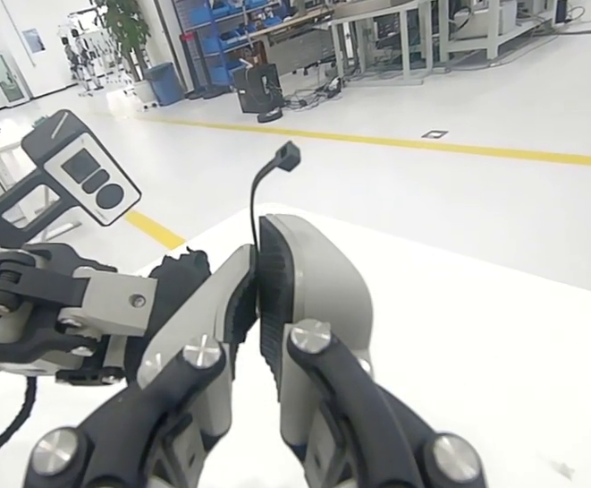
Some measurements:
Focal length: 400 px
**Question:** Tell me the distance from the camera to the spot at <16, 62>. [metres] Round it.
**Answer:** 5.5 m from the camera.

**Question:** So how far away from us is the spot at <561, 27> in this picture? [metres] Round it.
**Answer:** 3.8 m from the camera.

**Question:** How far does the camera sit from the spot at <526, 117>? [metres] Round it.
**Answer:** 2.4 m or so.

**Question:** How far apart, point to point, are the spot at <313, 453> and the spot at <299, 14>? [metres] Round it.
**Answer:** It comes to 4.4 m.

